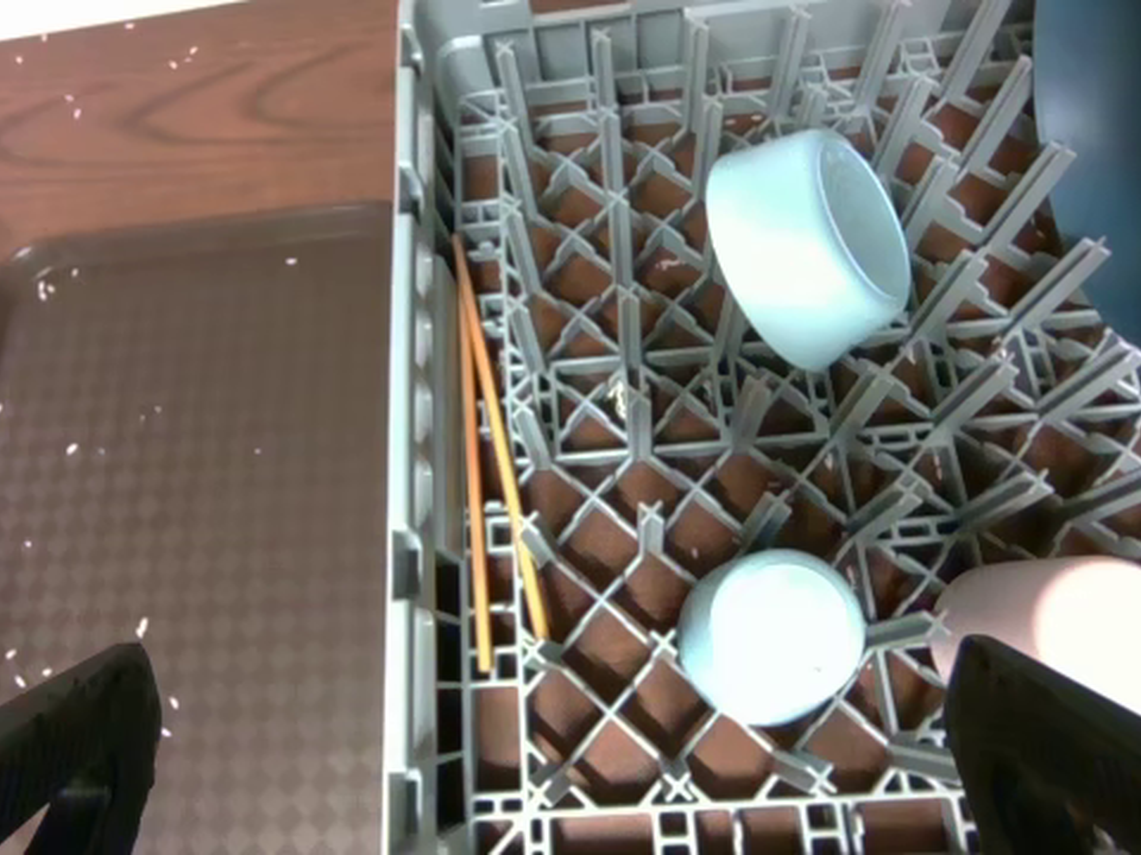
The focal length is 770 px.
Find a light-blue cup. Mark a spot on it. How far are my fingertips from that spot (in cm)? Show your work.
Where the fingertips would meet: pixel (551, 706), depth ≈ 9.5 cm
Light-blue cup: pixel (768, 628), depth ≈ 28.9 cm
Forward = object depth - fingertip depth = 28.9 - 9.5 = 19.4 cm
Right of the fingertips ≈ 8.1 cm
Down from the fingertips ≈ 4.2 cm
Straight-line distance = sqrt(forward^2 + right^2 + down^2) = sqrt(19.4^2 + 8.1^2 + 4.2^2) = 21.4 cm
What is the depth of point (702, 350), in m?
0.428
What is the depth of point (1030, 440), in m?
0.391
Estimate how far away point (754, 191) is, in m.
0.347
